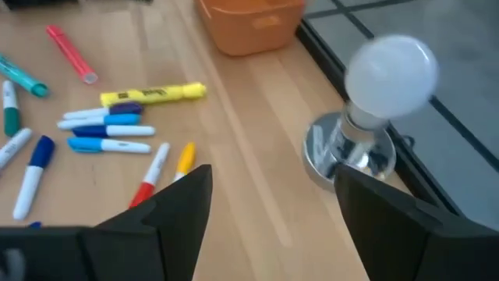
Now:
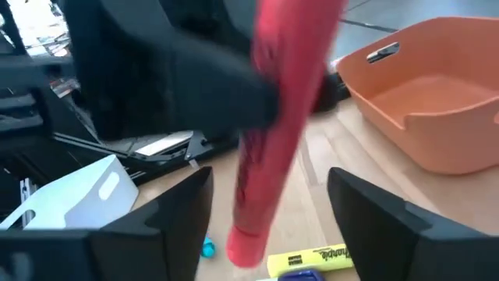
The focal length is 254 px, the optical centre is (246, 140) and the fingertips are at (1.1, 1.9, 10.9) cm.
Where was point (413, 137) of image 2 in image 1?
[214, 25]
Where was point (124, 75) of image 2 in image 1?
out of view
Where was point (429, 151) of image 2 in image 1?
[222, 38]
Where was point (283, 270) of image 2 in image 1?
[113, 101]
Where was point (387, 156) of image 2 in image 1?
[201, 38]
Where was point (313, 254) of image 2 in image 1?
[137, 92]
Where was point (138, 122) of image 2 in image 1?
out of view
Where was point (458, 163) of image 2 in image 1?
[235, 48]
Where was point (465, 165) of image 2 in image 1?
[238, 51]
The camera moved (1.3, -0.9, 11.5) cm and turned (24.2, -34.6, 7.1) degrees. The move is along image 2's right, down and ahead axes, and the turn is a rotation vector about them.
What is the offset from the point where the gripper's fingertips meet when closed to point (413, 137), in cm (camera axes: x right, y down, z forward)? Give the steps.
In image 1: (214, 25)
Lens distortion: small
Without the rotation = (214, 25) rotated by (-24.2, 34.6, -7.1) degrees = (367, 132)
Shift in x = 367 − 413 = -46 px
Pixels from centre = 367 − 246 = 121 px
Depth = (focal length × move right − pixels from centre × move ahead) / shift = (254 × 1.3 − 121 × 11.5) / (-46) = (330.2 − 1391.5) / (-46) = -1061.3 / (-46) = 23.1 cm
Right of the camera = (x − centre x) × depth / focal length = (413 − 246) × 23.1 / 254 = 15.2 cm
Down from the camera = (y − centre y) × depth / focal length = (137 − 140) × 23.1 / 254 = -0.3 cm
From the fingertips = (right, down, depth) − fingertips = (15.2, -0.3, 23.1) − (1.1, 1.9, 10.9) = (14.1, -2.2, 12.2) cm
If I closed now, would that point be between the fingertips? no
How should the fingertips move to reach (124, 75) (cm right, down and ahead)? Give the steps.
In image 1: out of view, so can't triangulate
Estimated depth ≈ 9.7 cm
Right of the camera = (x − centre x) × depth / focal length = (124 − 246) × 9.7 / 254 = -4.7 cm
Down from the camera = (y − centre y) × depth / focal length = (75 − 140) × 9.7 / 254 = -2.5 cm
From the fingertips = (right, down, depth) − fingertips = (-4.7, -2.5, 9.7) − (1.1, 1.9, 10.9) = (-5.8, -4.4, -1.2) cm
If I closed now, would that point be between the fingertips? no
